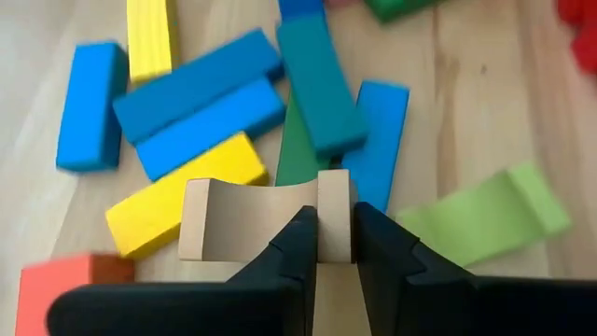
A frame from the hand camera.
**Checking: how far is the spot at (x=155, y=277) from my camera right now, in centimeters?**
14.1

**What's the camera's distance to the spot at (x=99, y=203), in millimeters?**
154

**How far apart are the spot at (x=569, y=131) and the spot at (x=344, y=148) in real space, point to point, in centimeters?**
11.9

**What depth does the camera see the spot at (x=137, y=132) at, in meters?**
0.151

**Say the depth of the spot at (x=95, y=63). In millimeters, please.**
166

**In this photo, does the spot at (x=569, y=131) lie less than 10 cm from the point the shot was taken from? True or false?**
false

